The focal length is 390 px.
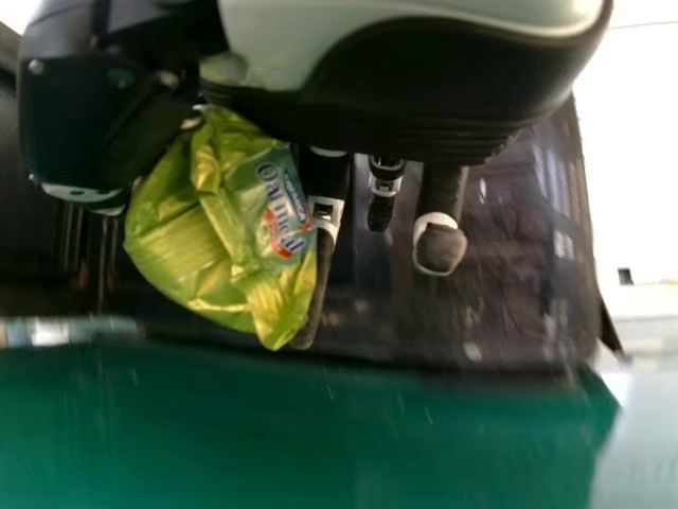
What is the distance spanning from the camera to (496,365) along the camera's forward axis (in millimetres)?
179

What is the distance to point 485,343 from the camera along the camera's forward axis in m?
0.18

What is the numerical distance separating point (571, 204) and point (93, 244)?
1.539ft

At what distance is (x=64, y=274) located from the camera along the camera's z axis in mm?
362

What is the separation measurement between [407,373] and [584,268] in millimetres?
104

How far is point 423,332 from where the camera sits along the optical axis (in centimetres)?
19.5

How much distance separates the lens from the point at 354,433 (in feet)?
0.47

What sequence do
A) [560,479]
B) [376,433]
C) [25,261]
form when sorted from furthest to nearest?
[25,261], [376,433], [560,479]

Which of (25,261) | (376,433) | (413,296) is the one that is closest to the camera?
(376,433)

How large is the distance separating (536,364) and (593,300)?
0.133 feet

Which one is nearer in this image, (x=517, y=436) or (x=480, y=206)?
(x=517, y=436)

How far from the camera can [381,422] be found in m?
0.15

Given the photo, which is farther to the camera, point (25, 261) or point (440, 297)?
point (25, 261)

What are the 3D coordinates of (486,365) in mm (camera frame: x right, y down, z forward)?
(57, 56, 181)

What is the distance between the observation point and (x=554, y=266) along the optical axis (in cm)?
17.2

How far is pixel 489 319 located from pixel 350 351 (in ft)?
0.31

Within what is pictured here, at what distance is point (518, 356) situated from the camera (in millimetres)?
175

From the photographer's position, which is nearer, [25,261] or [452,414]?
[452,414]

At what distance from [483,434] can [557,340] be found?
0.06 meters

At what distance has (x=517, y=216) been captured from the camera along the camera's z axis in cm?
17.9

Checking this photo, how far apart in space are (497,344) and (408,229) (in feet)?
0.24

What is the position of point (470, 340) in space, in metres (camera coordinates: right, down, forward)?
(0.049, 0.045, 0.185)

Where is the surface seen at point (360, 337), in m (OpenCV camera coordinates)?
(-0.005, 0.053, 0.233)
